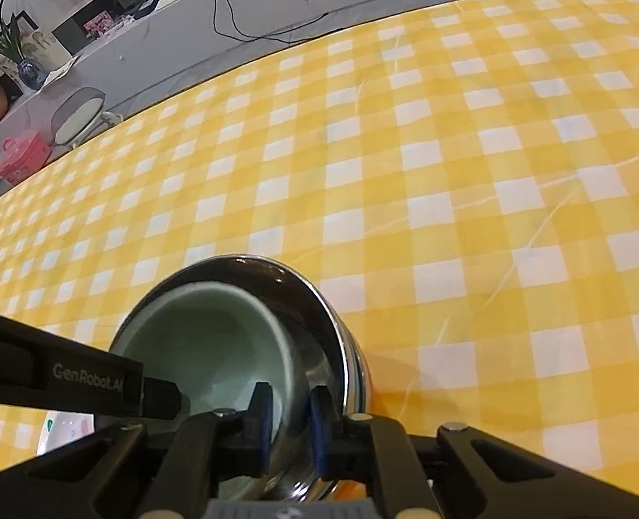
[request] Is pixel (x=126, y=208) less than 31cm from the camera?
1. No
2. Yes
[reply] 1.
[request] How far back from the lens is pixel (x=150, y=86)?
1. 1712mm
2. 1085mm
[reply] 1.
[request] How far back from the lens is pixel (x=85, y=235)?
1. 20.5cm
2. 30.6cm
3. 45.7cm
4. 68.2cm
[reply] 3.
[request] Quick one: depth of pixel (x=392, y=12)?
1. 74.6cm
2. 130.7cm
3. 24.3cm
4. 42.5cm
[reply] 2.
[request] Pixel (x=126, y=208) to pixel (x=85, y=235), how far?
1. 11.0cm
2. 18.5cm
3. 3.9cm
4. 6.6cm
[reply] 4.
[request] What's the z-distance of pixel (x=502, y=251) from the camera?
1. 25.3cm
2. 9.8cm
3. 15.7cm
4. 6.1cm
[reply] 1.
